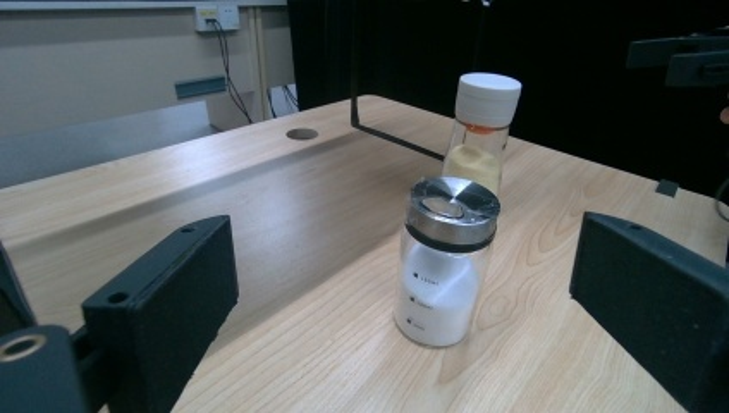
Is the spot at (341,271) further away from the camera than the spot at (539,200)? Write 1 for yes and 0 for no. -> 0
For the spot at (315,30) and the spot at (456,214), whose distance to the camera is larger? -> I think the spot at (315,30).
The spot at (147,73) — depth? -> Maybe 1309mm.
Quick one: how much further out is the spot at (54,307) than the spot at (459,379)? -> 37mm behind.
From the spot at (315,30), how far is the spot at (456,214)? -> Looks like 1389mm.
